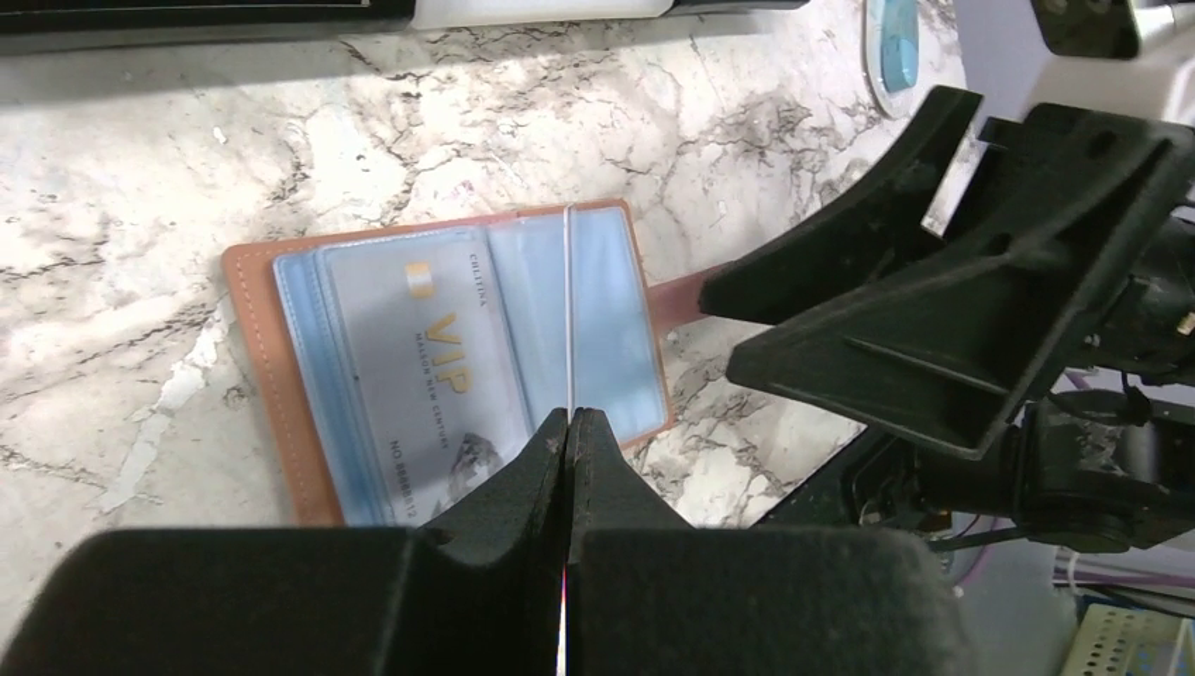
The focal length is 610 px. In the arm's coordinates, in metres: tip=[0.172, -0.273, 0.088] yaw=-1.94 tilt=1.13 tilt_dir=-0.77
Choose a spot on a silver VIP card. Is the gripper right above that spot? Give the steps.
Silver VIP card: at (412, 282)
Spot straight below the gripper: (448, 419)
Error right in the image ≈ -0.015 m
Error up in the image ≈ 0.044 m
Image right, in the arm's axes = (cos(yaw), sin(yaw)) = (cos(-1.94), sin(-1.94)) = (-0.361, -0.933)
Image up, in the arm's axes = (-sin(yaw), cos(yaw)) = (0.933, -0.361)
Move = error right · image right + error up · image up = -0.015 · (-0.361, -0.933) + 0.044 · (0.933, -0.361) = (0.046, -0.002) m
Goal = tip + move = (0.172, -0.273) + (0.046, -0.002) = (0.218, -0.275) m
Length of the move = √(0.046² + (-0.002)²) = 0.046 m
Lined up (within 0.02 m)? 0.046 ≥ 0.02, so no
